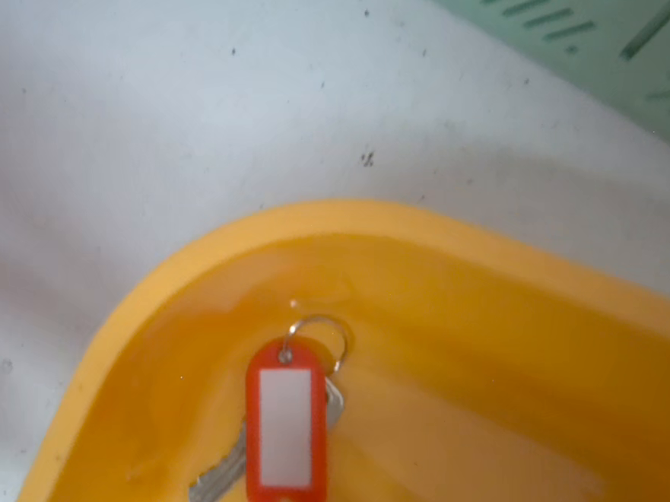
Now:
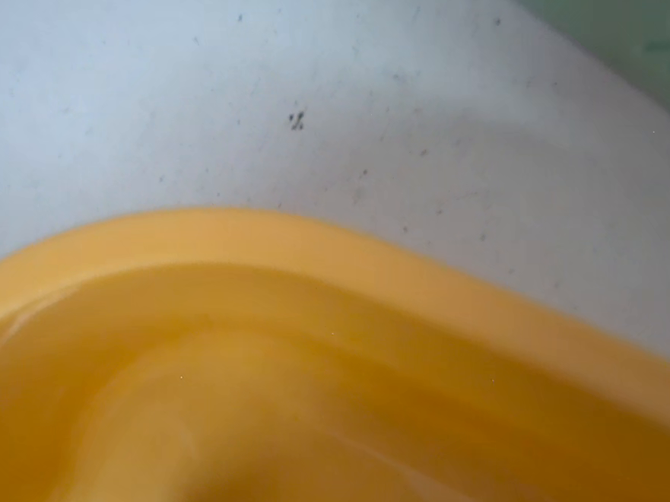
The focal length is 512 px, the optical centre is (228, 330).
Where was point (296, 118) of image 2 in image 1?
[367, 157]
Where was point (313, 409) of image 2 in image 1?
[384, 382]
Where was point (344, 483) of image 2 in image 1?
[411, 443]
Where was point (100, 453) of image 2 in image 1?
[212, 417]
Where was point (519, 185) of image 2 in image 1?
[549, 204]
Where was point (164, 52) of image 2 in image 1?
[265, 111]
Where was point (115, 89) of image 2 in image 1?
[227, 139]
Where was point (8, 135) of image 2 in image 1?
[146, 175]
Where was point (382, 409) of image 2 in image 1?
[441, 382]
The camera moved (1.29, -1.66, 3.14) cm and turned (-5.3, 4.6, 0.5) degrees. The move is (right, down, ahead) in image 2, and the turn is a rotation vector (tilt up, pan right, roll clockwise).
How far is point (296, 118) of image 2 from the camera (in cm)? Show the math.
Match in image 1: (367, 157)
Lens distortion: small, but non-square pixels can throw off triangulation
Estimated depth ≈ 11.5 cm
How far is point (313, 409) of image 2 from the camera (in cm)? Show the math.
Match in image 1: (384, 382)
Lens distortion: small
With the camera's turn undone = (384, 382) rotated by (5.3, -4.6, -0.5) degrees = (340, 333)
Shift in y = 333 - 409 = -76 px
Pixels from centre = 333 - 330 = 3 px
Depth = (focal length × move down - pixels from centre × move ahead) / shift = (512 × (-1.66) - 3 × 3.14) / (-76) = (-849.92 - 9.42) / (-76) = -859.34 / (-76) = 11.3 cm
